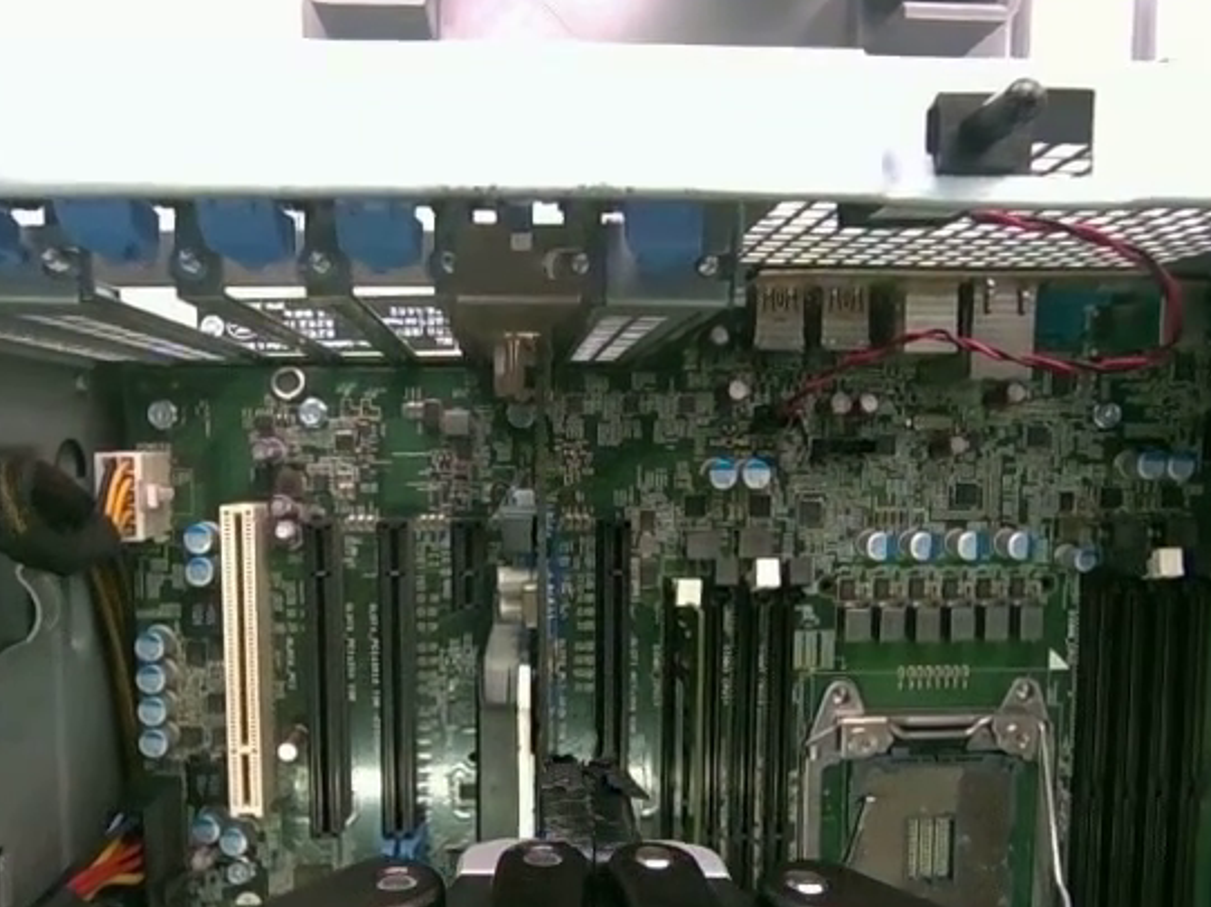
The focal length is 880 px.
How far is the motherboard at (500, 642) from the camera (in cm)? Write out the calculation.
True size ≈ 27.3 cm
Edges: (137, 658), (1083, 618)
Apparent size = sqrt((1083 - 137)^2 + (658 - 618)^2) = 947 px
Depth = focal length * true size / apparent size = 880 * 27.3 / 947 = 25.4 cm
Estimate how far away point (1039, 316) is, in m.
0.243
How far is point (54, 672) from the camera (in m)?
0.221
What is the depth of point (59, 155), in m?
0.095
